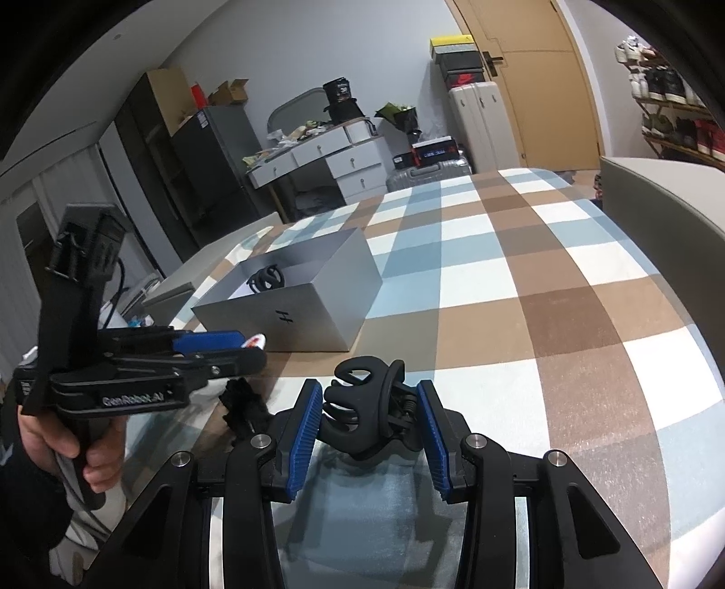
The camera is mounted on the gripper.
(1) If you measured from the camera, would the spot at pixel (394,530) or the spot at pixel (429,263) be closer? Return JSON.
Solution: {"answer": "spot at pixel (394,530)"}
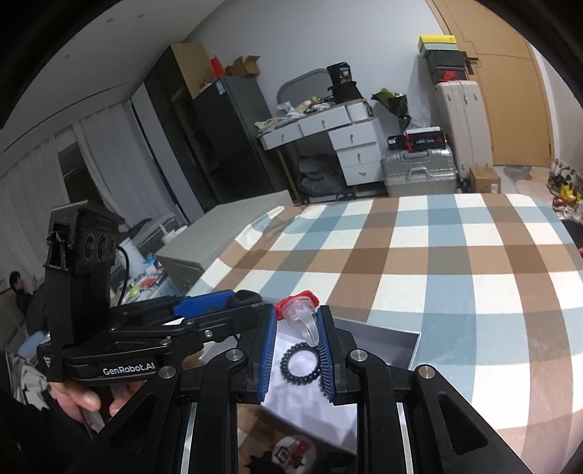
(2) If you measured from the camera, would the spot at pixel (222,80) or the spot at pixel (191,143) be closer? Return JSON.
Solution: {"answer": "spot at pixel (222,80)"}
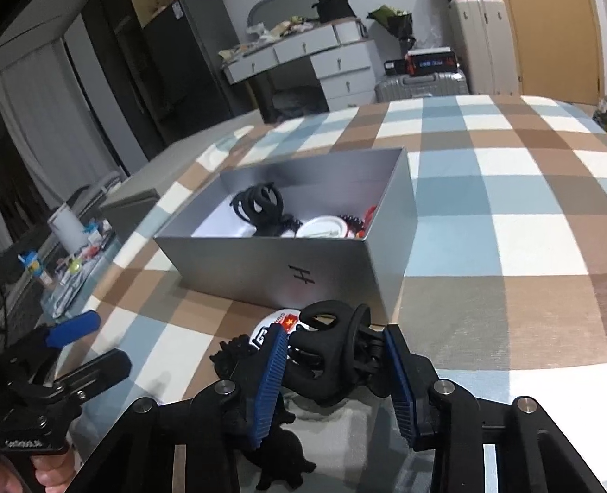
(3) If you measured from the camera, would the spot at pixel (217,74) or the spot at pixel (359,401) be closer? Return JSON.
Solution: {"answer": "spot at pixel (359,401)"}
